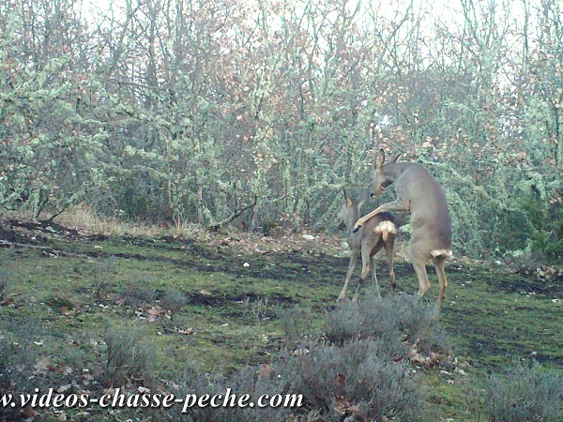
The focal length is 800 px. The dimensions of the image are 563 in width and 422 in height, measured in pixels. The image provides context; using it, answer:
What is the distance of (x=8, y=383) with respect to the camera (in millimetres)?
4801

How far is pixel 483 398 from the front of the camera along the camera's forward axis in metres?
6.01

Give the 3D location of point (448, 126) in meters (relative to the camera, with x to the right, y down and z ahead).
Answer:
(4.04, -2.05, 19.13)

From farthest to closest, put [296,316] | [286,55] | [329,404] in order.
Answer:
[286,55], [296,316], [329,404]

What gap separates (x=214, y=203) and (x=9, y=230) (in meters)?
5.93

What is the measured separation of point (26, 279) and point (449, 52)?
16.1 metres

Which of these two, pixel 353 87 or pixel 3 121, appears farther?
pixel 353 87

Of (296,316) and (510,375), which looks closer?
(510,375)

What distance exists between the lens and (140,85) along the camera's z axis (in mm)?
15925

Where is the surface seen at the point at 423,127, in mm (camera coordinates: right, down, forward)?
(3668, -2167, 20473)

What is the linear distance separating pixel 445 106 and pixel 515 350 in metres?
11.8

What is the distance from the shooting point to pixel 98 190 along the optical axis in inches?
674

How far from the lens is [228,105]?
17.6 meters

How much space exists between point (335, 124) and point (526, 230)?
17.0 ft

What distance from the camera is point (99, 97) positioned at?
17310mm

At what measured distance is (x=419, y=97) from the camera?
22.5 m

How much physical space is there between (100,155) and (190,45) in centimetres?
321

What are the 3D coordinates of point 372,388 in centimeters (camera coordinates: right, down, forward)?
(60, 118, 525)

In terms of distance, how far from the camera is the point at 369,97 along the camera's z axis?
18282 mm

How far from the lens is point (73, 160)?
55.4 feet

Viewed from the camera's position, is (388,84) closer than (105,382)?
No

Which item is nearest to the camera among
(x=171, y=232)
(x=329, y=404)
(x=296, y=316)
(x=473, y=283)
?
(x=329, y=404)

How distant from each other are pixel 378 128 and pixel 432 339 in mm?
11884
